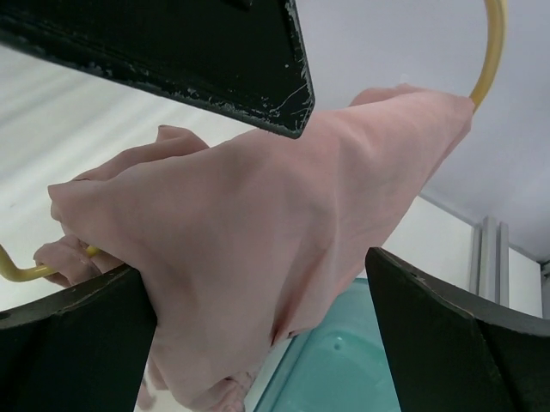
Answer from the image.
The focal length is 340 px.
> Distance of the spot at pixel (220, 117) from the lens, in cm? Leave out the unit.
63.7
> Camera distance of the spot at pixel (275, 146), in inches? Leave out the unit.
5.7
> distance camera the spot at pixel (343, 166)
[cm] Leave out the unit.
17.4
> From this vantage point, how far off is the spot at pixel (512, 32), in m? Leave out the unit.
0.448
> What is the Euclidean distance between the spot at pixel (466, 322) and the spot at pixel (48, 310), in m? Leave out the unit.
0.096
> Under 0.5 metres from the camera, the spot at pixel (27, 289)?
Yes.
